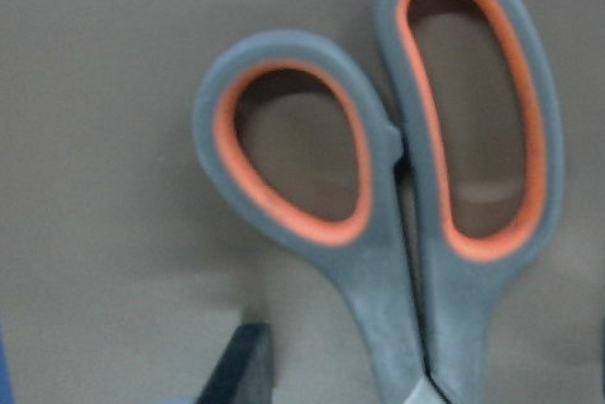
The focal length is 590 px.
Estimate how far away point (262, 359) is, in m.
0.137
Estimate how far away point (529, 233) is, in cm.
13.5
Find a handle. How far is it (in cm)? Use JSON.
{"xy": [467, 270], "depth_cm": 13.3}
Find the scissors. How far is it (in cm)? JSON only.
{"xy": [428, 370], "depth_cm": 13.8}
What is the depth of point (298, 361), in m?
0.145
